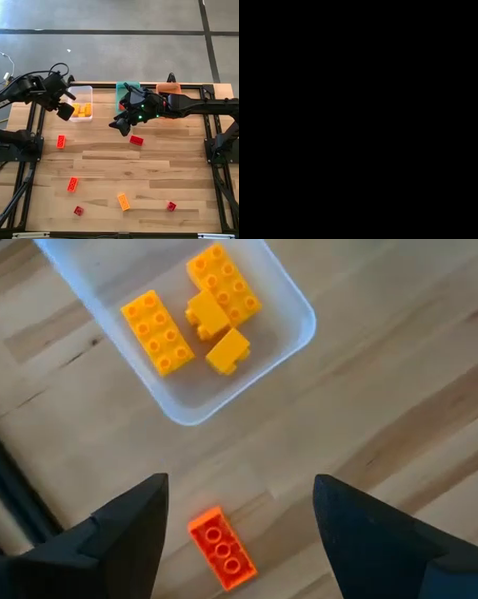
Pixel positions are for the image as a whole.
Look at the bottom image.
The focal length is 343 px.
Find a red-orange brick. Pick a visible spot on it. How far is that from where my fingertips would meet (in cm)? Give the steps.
Where the fingertips would meet: pixel (247, 492), depth ≈ 11.0 cm
Red-orange brick: pixel (223, 548), depth ≈ 29.7 cm
Forward = object depth - fingertip depth = 29.7 - 11.0 = 18.7 cm
Right of the fingertips ≈ -0.3 cm
Down from the fingertips ≈ 8.2 cm
Distance = √(forward² + right² + down²) = √(18.7² + (-0.3)² + 8.2²) = 20.4 cm
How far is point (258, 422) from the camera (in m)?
0.310
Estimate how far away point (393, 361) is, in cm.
31.5
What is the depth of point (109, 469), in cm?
30.3
